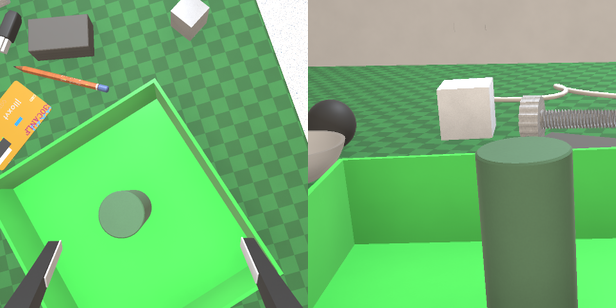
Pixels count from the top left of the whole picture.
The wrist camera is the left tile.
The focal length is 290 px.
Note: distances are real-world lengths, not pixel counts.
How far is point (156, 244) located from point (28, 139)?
17.5 centimetres

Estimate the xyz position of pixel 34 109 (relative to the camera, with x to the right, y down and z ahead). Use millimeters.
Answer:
(-130, -48, 318)

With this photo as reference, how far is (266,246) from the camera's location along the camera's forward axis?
0.287 meters

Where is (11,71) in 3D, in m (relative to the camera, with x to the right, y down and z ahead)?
(-0.158, -0.091, 0.325)

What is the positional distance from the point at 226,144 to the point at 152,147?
7.6 cm

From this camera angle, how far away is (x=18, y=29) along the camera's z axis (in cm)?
32.7

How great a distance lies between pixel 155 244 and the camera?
11.47 inches

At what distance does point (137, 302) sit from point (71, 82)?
23.4 cm

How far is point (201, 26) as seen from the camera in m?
0.311

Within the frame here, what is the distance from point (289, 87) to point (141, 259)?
0.858 meters

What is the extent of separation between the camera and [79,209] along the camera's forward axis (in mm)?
300

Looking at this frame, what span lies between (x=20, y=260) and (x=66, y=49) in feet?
0.678

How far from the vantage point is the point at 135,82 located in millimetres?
315

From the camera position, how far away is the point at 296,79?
0.949 meters

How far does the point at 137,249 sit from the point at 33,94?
0.651 feet

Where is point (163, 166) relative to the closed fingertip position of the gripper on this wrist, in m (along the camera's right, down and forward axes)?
(0.011, -0.034, 0.149)

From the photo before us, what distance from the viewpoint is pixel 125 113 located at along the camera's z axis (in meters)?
0.294

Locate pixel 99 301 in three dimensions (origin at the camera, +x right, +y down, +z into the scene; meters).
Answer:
(-0.053, 0.145, 0.289)

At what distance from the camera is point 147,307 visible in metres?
0.285
